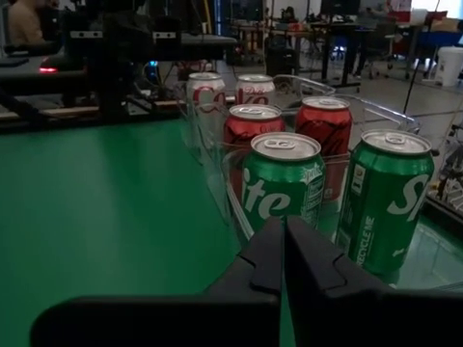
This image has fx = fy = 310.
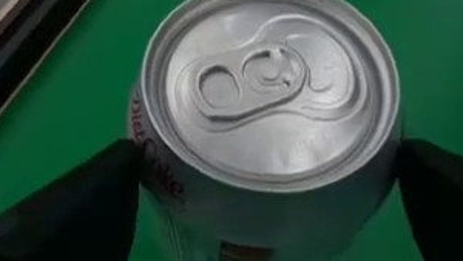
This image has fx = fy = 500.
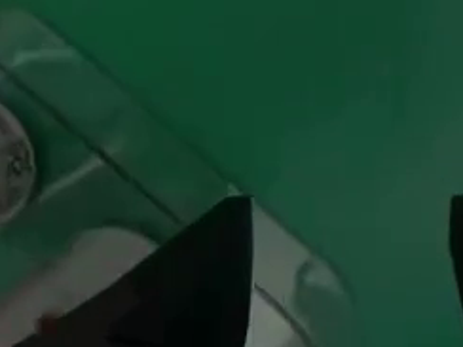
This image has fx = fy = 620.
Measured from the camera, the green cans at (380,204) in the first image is 25.4 cm away.
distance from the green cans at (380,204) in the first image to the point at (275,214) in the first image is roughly 9.0 cm
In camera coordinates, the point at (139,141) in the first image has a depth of 60.1 cm.
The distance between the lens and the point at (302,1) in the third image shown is 25.7 cm.
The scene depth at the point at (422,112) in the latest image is 25.8 cm.
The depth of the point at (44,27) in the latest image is 28.4 cm.
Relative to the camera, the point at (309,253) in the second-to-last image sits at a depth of 10.7 cm.
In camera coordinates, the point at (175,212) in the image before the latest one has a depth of 10.3 cm.
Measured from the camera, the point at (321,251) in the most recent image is 28.3 cm away.
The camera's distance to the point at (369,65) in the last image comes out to 25.8 cm.
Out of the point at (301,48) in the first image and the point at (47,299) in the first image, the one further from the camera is the point at (301,48) in the first image.
